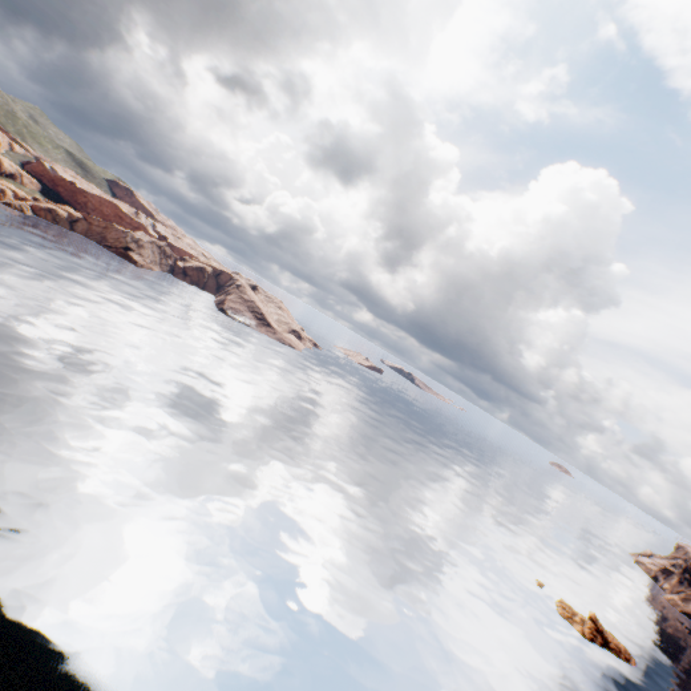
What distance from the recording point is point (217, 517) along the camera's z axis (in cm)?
3670

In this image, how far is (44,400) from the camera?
38739 millimetres

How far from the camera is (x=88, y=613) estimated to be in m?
23.5

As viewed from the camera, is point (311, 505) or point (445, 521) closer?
point (311, 505)

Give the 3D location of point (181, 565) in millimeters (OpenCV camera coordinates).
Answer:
(-10893, 14700, 29859)

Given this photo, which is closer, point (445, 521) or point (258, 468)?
point (258, 468)

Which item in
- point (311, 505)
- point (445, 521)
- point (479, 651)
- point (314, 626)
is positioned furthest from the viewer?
point (445, 521)

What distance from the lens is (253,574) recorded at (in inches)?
1288

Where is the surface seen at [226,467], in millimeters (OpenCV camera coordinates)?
(-12158, 12538, 45341)

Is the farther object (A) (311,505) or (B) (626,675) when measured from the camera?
(B) (626,675)

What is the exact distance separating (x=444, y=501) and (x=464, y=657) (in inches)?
1534

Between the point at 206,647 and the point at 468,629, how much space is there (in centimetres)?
2748

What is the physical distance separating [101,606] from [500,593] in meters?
46.2

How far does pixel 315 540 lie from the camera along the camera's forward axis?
41.7 meters

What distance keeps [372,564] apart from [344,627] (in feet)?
35.9

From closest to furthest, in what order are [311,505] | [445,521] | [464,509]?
[311,505], [445,521], [464,509]

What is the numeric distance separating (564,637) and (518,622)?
795 cm

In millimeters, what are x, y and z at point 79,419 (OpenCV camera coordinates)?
(-23415, 6468, 39000)

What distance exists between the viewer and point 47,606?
74.4ft

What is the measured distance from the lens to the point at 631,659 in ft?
182

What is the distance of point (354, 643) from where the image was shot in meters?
31.8

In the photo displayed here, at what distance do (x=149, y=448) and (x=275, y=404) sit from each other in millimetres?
34103

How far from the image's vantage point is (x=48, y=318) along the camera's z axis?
5577cm
